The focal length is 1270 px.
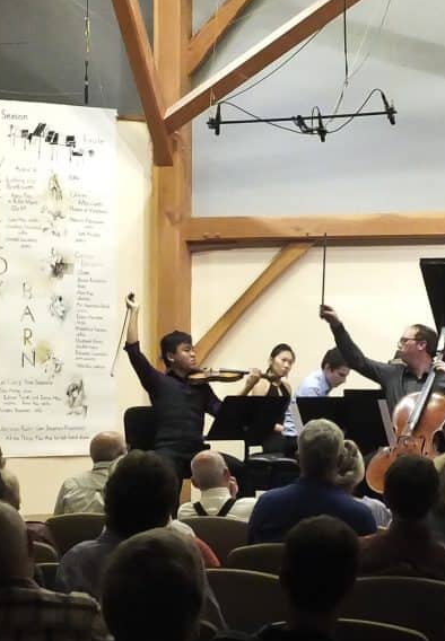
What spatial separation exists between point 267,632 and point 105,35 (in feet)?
26.3

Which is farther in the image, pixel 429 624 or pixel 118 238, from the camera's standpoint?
pixel 118 238

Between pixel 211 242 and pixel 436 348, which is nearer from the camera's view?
pixel 436 348

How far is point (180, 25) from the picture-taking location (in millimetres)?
9704

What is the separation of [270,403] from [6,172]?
9.37 feet

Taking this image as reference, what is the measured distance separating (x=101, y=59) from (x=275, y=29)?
4.39ft

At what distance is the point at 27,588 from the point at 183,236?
706 centimetres

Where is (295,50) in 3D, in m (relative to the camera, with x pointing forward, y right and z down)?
(9.85, 0.56, -2.06)

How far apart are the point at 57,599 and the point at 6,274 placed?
660cm

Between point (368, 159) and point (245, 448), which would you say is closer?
point (245, 448)

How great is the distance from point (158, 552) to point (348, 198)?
7806 mm

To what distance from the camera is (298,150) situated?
386 inches

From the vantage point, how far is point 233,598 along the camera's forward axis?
337cm

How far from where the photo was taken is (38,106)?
30.2 feet

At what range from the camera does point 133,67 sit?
876 cm

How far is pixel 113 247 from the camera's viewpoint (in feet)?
30.7

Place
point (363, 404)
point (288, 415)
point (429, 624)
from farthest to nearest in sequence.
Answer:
point (288, 415), point (363, 404), point (429, 624)

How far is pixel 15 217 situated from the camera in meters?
9.06

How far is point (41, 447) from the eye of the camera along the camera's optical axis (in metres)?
8.98

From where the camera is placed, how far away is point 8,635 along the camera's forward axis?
8.36 ft

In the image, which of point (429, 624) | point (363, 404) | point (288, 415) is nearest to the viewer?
point (429, 624)

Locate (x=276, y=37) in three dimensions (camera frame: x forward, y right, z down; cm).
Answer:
(874, 37, -191)

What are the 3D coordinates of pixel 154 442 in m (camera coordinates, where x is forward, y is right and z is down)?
(7.72, -0.42, 0.75)
